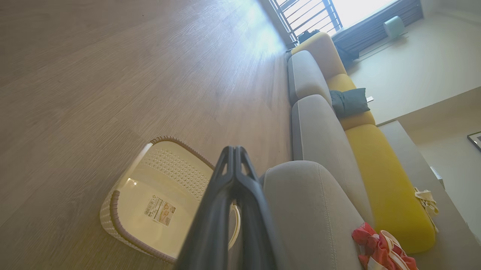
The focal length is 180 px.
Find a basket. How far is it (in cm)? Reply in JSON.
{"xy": [154, 197], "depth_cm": 49.6}
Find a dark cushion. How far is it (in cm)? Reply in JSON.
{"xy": [350, 102], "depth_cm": 197.0}
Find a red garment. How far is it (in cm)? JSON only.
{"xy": [384, 255], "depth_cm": 47.9}
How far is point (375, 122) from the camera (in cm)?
203.3
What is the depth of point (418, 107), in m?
1.845
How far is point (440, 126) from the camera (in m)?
1.797
